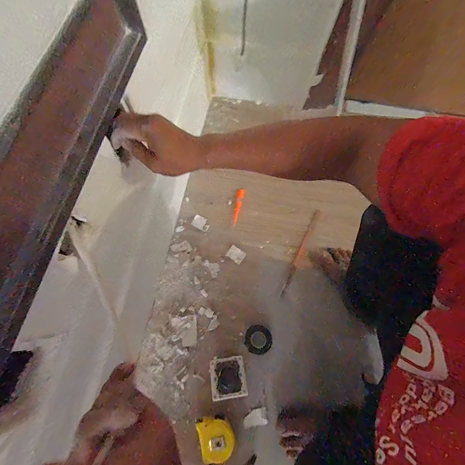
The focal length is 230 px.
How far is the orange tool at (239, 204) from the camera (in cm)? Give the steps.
Opposite edges: (243, 188), (233, 224)
Physical size parallel to the image plane ≈ 11.2 cm
Size in the image = √((243 - 233)² + (224 - 188)²) = 37 px
Depth = focal length × physical size / size in the image = 230 × 11.2 / 37 = 69.6 cm
